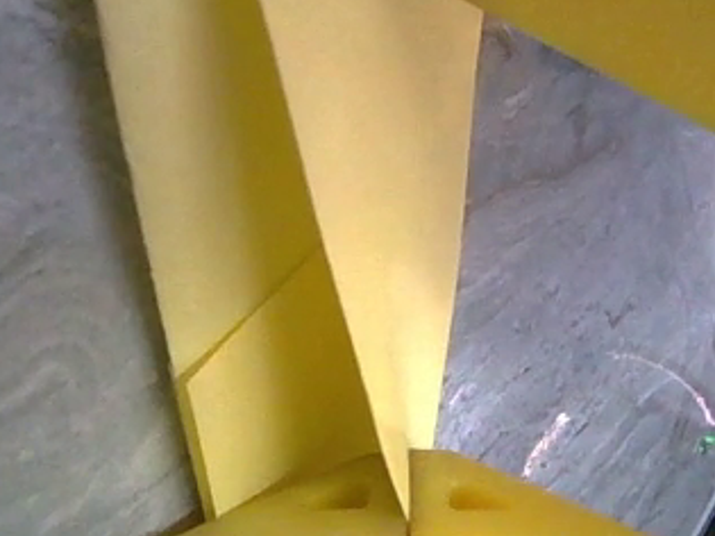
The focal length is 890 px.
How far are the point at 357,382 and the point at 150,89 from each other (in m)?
0.039

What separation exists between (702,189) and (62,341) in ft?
0.515

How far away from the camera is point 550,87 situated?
4.44 inches

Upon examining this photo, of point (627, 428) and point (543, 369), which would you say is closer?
point (543, 369)

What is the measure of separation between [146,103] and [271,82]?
0.036 feet

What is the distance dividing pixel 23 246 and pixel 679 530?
0.891 feet

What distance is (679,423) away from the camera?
0.238 meters

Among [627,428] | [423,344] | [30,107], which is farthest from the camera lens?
[627,428]

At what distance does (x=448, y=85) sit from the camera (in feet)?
0.288

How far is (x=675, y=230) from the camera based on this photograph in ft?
0.589

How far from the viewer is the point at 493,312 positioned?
120 mm

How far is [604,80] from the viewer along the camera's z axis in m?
0.126

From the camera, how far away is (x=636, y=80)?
63 millimetres

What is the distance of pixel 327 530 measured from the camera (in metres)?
0.076

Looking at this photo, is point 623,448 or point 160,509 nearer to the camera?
point 160,509

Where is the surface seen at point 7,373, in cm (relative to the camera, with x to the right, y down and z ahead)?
(-2.3, 0.7, 6.1)

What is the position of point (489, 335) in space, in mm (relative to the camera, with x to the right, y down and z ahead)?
(18, 9, 122)

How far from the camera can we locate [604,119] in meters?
0.131

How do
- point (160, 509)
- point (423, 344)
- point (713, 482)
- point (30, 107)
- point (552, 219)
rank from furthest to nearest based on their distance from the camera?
point (713, 482), point (552, 219), point (423, 344), point (160, 509), point (30, 107)

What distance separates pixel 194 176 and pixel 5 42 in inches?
0.69

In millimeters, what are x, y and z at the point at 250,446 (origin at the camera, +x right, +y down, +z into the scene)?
(-9, 16, 81)

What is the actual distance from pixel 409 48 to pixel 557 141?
4.5cm

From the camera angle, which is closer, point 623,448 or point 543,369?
point 543,369
